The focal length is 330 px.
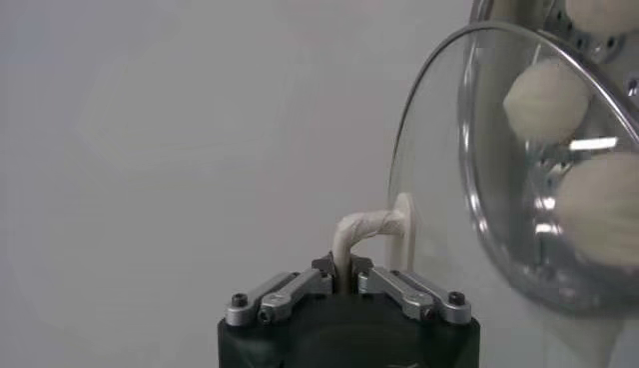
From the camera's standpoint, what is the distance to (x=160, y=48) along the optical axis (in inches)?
20.06

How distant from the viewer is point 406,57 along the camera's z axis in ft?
1.670

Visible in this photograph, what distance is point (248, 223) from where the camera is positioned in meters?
0.532

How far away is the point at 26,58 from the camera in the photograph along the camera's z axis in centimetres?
52.1

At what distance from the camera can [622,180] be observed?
20.3 centimetres

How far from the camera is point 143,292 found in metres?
0.540

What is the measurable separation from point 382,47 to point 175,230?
44.0 centimetres

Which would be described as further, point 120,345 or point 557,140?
point 120,345

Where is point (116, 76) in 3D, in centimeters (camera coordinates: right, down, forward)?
(-32.5, -17.2, 51.6)

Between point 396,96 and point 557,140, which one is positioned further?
point 396,96

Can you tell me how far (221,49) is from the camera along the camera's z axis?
508 mm

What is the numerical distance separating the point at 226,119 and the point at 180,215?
17.2 cm

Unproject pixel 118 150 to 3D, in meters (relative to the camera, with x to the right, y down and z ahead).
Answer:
(-0.327, -0.056, 0.526)

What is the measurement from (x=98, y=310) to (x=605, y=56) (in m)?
0.727

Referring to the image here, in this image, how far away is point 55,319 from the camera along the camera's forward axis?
0.545 meters

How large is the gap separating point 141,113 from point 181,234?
203mm

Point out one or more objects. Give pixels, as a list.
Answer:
- white handle (371, 232)
